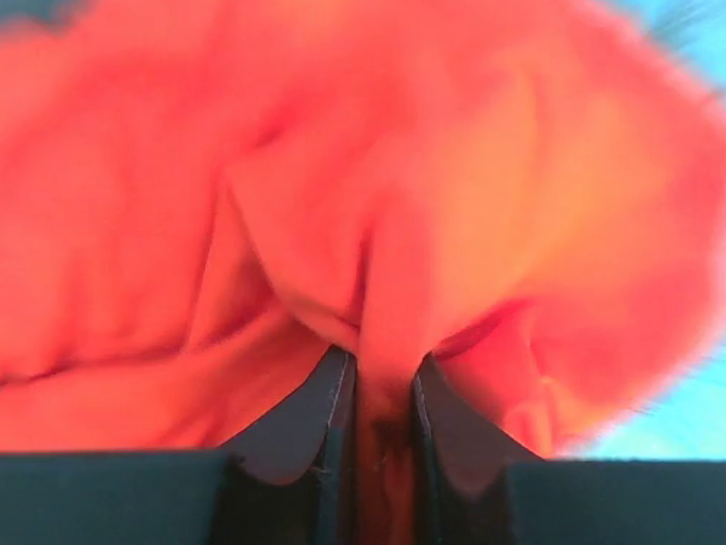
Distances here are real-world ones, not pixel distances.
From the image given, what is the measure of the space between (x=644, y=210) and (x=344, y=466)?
0.419 feet

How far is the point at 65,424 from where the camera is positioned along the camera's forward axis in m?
0.165

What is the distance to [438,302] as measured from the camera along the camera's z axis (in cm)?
13.7

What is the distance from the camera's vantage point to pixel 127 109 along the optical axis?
0.171 metres

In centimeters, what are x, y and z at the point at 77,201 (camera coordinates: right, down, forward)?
(-8.3, -2.1, 16.9)

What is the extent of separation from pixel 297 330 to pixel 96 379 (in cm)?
6.1

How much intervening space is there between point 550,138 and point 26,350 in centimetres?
16.3

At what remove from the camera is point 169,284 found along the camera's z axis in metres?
0.171

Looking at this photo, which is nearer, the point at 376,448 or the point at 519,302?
the point at 376,448

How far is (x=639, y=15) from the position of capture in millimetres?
193

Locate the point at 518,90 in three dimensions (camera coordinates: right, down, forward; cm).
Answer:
(4.4, -5.1, 15.9)

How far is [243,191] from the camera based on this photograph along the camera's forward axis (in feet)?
0.528

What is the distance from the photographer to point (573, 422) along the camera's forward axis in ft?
0.545

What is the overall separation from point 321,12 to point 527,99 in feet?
0.216

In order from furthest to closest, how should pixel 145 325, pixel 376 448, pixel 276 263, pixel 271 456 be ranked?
pixel 145 325 → pixel 276 263 → pixel 376 448 → pixel 271 456

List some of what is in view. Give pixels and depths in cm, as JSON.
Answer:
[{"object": "orange-red t-shirt", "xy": [369, 181], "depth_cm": 14.9}]

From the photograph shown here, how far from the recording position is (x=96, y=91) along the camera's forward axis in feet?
0.556

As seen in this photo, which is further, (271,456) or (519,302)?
(519,302)
